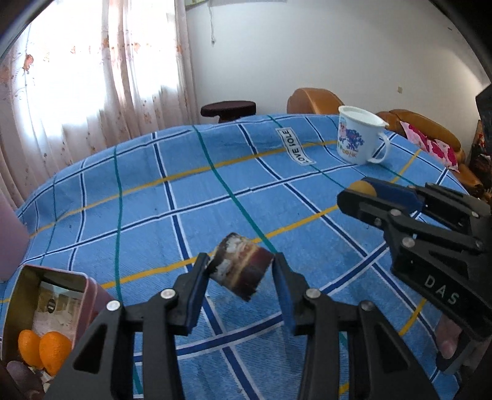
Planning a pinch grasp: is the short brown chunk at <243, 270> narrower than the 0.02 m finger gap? No
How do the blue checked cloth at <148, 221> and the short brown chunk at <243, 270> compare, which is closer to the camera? The short brown chunk
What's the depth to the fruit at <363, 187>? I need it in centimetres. 12 cm
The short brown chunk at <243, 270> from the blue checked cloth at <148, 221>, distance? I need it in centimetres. 16 cm
